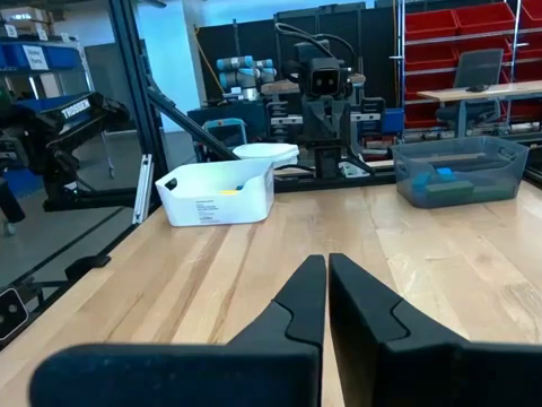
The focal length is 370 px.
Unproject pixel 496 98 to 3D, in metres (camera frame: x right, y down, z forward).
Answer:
(1.770, -0.820, 2.760)

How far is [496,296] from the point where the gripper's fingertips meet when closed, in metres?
0.339

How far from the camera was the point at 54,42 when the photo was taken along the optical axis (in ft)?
12.703

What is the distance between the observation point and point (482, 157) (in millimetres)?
648

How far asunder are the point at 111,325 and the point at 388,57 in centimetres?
438.6

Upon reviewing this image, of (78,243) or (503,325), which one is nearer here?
(503,325)

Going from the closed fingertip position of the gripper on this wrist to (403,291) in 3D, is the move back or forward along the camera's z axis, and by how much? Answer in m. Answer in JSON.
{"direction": "forward", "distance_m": 0.283}

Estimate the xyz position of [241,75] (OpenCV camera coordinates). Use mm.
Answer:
(-224, -975, 2800)

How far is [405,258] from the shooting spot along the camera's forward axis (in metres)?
0.454

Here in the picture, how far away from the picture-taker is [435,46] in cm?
370.5

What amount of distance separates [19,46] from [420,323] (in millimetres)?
4423

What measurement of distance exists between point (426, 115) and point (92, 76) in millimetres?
3863

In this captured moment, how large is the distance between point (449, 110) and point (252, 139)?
1916 millimetres

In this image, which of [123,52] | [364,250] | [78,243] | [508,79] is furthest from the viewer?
[508,79]

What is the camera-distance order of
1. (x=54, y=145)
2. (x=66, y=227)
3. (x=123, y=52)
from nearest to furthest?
1. (x=123, y=52)
2. (x=54, y=145)
3. (x=66, y=227)

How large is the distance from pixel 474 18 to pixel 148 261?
422.1cm

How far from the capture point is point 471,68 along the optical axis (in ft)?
11.082

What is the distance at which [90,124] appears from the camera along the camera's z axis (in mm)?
837

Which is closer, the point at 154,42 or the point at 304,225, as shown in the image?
the point at 304,225

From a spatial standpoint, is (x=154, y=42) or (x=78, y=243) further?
(x=154, y=42)

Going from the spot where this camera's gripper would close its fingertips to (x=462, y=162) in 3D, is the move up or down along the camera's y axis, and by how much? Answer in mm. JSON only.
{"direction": "up", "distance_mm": 95}

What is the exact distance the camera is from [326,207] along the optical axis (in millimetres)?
653

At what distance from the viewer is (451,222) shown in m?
0.533

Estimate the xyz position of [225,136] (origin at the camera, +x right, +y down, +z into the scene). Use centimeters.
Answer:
(-33.3, -49.6, 272.9)

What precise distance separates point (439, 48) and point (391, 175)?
3673mm

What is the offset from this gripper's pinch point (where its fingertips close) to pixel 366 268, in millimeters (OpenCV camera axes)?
(102, 61, 338)

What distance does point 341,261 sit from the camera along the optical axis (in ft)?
0.318
